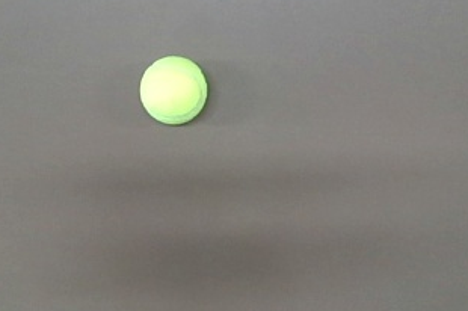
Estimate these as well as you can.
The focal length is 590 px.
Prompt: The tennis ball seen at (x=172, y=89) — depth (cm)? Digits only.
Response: 55.5

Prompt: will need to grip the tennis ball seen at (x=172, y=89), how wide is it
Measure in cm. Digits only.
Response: 6.4

